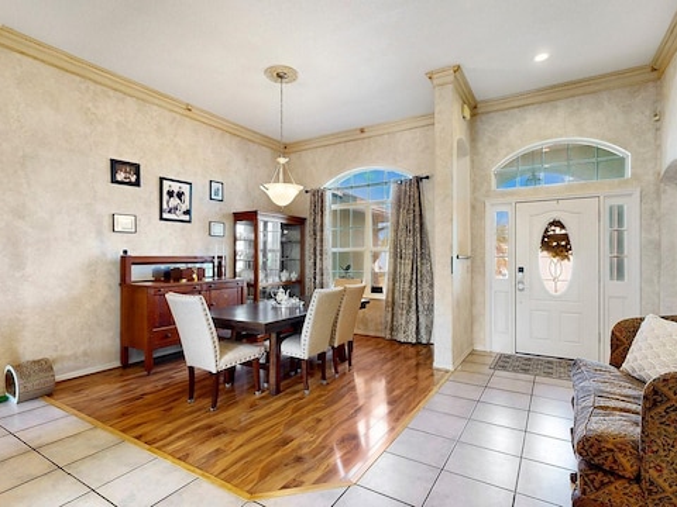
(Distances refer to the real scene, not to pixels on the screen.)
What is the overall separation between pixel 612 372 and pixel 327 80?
3720 millimetres

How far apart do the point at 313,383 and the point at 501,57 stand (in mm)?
3718

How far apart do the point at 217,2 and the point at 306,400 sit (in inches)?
130

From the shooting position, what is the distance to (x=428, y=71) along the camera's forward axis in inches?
155

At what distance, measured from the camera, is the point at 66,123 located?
3680 millimetres

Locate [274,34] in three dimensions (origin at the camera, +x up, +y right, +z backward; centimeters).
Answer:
(193, -56, -324)

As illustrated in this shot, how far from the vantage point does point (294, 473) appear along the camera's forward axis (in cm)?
213

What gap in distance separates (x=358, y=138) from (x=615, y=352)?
4.34 metres

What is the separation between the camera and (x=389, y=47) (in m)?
3.45

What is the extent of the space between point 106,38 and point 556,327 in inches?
220

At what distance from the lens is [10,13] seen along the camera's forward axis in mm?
2976

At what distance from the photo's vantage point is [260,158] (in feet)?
19.5

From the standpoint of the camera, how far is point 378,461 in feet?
7.42

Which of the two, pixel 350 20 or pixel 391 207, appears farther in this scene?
pixel 391 207

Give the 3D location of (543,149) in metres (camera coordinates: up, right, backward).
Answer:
(1.27, 2.51, -4.50)

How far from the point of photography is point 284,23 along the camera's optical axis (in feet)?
10.1

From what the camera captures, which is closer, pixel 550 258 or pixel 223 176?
pixel 550 258

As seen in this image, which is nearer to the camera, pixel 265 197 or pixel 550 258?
pixel 550 258

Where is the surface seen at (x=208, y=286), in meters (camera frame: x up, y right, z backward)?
(-0.40, -1.58, -4.46)

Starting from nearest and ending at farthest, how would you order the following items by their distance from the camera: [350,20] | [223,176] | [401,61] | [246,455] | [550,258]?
[246,455] < [350,20] < [401,61] < [550,258] < [223,176]

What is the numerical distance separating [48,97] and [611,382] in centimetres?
515

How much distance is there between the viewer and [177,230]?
470cm

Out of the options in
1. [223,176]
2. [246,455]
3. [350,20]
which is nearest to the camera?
[246,455]
